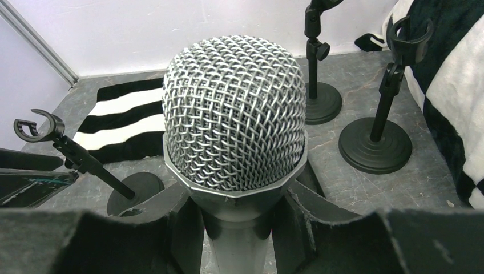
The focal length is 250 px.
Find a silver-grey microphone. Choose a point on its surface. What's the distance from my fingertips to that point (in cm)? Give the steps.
Where the fingertips would meet: pixel (238, 165), depth ≈ 15.0 cm
Silver-grey microphone: pixel (234, 113), depth ≈ 6.7 cm
Ahead = object depth − fingertip depth = 6.7 − 15.0 = -8.3 cm
Right of the fingertips ≈ 0.0 cm
Down from the fingertips ≈ -2.3 cm
Straight-line distance = √(ahead² + right² + down²) = √((-8.3)² + 0.0² + (-2.3)²) = 8.6 cm
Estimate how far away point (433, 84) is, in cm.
33.2
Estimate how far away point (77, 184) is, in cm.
53.5
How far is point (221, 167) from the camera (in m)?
0.07
